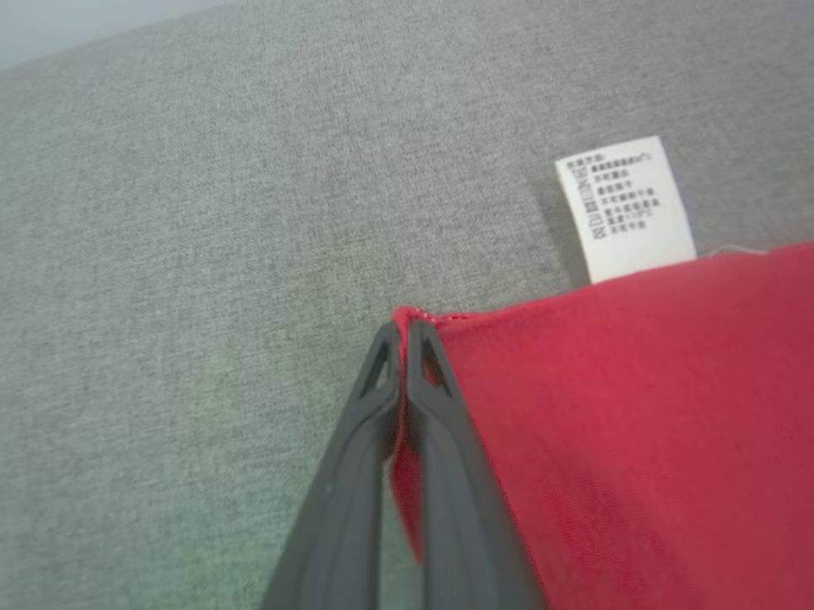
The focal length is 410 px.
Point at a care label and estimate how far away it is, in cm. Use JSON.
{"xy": [627, 207], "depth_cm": 10.7}
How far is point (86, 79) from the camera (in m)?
0.152
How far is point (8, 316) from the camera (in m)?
0.119
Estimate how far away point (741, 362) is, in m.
0.096
